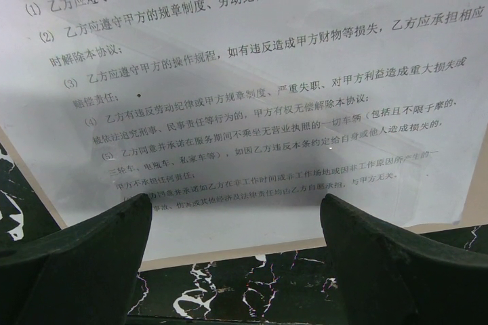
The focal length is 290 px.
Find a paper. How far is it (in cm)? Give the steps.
Location: (237, 107)
Edge pixels: (4, 130), (484, 130)
Apparent size = 484 - 4 = 480 px
Real size: about 21.5 cm
Distance from the camera = focal length * real size / apparent size = 290 * 21.5 / 480 = 13.0 cm
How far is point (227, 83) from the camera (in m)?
0.118
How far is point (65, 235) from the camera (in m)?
0.090
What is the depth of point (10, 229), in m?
0.159
